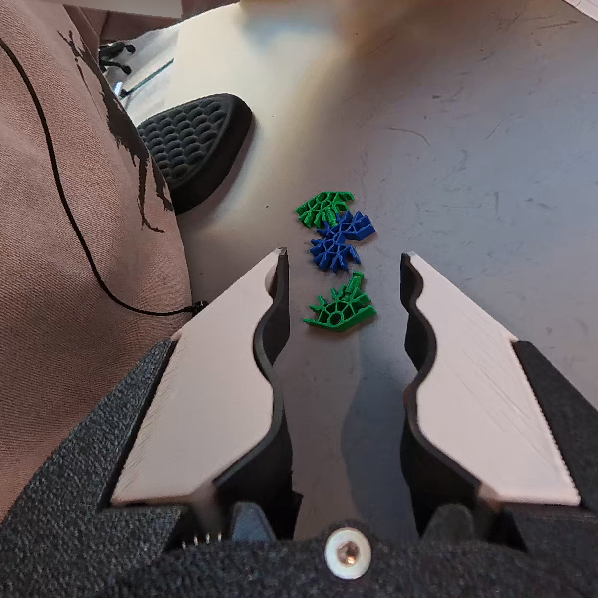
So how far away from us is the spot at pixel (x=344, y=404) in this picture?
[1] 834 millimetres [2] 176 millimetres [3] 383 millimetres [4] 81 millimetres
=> 2
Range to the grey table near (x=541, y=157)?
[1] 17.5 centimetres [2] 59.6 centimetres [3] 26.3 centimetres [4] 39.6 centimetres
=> 1
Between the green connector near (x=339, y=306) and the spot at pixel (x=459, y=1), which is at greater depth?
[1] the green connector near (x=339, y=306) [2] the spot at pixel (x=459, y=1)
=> 2
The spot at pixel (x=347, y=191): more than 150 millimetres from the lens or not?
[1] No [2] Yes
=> 2
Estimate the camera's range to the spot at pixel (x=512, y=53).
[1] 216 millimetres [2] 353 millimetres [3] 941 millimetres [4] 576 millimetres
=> 1
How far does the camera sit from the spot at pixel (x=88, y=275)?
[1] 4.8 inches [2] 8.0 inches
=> 2
